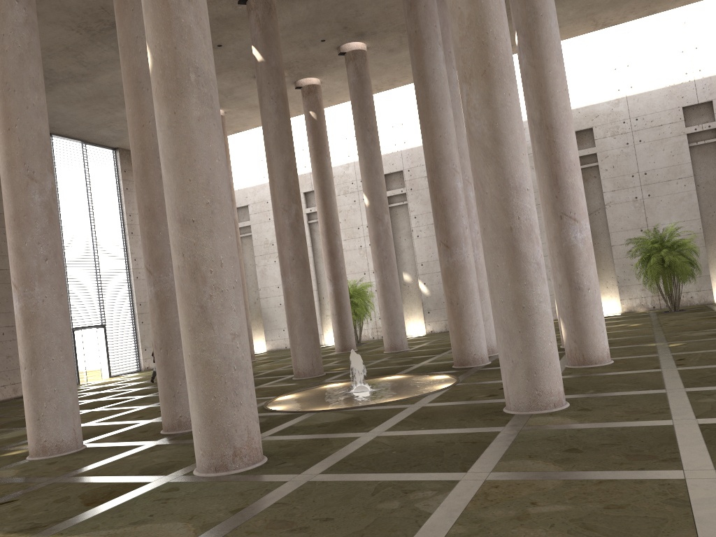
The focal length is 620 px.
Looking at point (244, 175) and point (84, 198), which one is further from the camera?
point (244, 175)

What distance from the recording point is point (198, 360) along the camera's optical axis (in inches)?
285

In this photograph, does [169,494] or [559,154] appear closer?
[169,494]

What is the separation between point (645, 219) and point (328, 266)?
39.9ft

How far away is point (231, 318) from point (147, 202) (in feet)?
14.0

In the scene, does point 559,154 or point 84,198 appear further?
point 84,198

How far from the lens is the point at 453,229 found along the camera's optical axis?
1407 cm

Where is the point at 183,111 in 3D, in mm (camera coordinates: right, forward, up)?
(-2082, 7402, 1874)

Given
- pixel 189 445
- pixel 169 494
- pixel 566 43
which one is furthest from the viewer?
pixel 566 43

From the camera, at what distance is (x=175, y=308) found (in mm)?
10571

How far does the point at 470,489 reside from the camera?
542 centimetres

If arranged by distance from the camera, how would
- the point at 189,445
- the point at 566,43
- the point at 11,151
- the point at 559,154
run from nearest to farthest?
the point at 189,445
the point at 11,151
the point at 559,154
the point at 566,43

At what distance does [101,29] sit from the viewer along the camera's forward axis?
17.8 metres

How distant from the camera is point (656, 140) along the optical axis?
23422 mm

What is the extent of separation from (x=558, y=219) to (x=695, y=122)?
14.9 m

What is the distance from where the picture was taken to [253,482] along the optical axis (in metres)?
6.63

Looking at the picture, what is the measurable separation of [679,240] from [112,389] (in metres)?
19.7

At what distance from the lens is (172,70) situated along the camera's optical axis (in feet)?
24.4

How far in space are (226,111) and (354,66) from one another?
7.43 meters

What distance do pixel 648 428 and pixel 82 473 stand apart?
7.03 m

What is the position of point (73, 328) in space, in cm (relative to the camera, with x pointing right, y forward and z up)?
(-1167, 2547, -248)

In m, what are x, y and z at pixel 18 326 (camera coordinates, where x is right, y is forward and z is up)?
(-5.43, 9.92, -0.93)

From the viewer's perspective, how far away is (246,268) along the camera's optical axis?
103 feet
